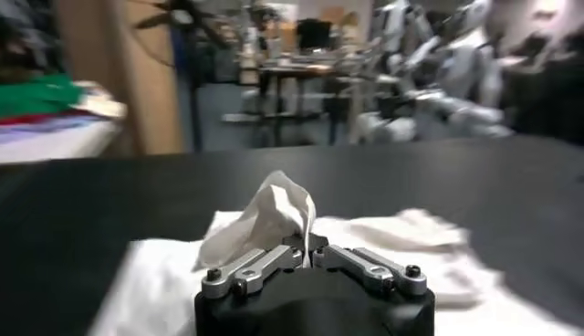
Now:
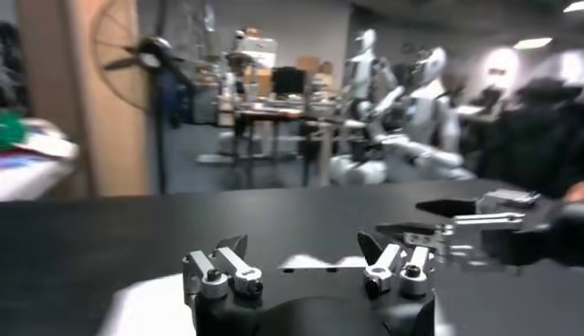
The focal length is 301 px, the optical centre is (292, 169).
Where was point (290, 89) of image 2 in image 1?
[316, 43]
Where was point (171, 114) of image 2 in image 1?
[192, 73]
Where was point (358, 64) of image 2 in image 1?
[389, 13]
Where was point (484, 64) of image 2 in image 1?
[528, 7]
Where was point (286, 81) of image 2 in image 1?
[311, 35]
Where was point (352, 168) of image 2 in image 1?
[380, 126]
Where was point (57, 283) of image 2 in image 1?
[146, 229]
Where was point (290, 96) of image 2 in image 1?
[315, 51]
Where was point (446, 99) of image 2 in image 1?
[489, 49]
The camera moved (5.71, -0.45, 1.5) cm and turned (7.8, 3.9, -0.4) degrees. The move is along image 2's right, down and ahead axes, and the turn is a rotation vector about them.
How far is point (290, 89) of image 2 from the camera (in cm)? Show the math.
Same point in image 1: (316, 43)
Lens distortion: small
Without the rotation = (316, 43) rotated by (-7.8, -3.9, 0.4) degrees = (296, 89)
Shift in x = 296 − 290 = 6 px, too small to triangulate
Depth by eye ≈ 398.0 cm
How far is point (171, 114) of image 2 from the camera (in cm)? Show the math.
Same point in image 1: (192, 73)
Lens distortion: small
Without the rotation = (192, 73) rotated by (-7.8, -3.9, 0.4) degrees = (173, 114)
Shift in x = 173 − 171 = 2 px, too small to triangulate
Depth by eye ≈ 598.9 cm
